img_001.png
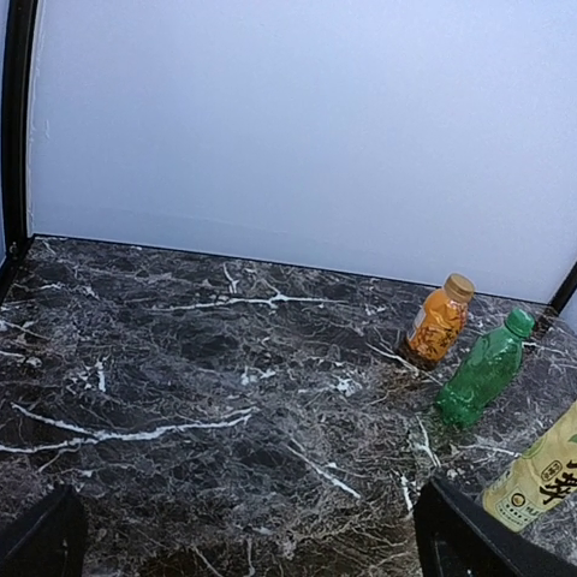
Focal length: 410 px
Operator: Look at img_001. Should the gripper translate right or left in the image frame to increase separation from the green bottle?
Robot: left
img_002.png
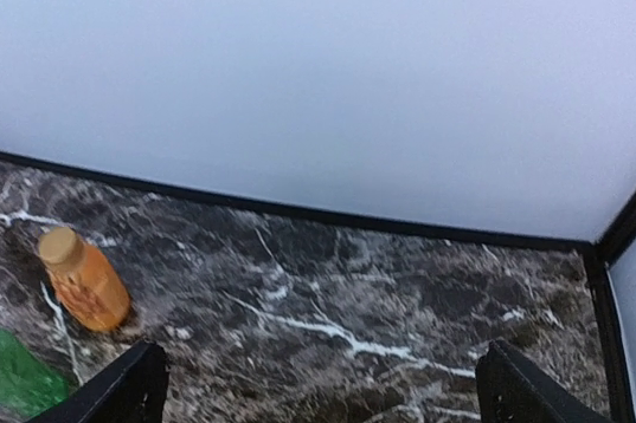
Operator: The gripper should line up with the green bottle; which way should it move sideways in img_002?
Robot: left
